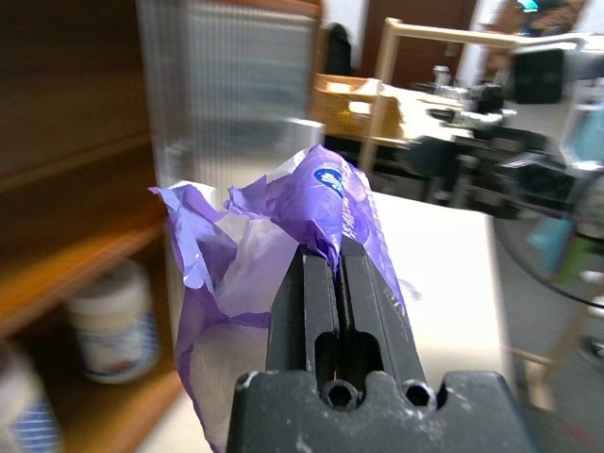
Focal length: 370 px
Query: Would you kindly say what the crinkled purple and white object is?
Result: It is a crumpled plastic wrapper or bag.
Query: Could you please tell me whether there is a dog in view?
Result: No, there is no dog in view.
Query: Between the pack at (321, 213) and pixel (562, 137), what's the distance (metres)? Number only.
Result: 0.216
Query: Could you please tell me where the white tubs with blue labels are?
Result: On the wooden shelf
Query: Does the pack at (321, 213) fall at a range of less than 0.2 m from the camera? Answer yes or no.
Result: Yes
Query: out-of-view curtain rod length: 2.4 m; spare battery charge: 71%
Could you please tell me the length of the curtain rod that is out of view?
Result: 2.4 m
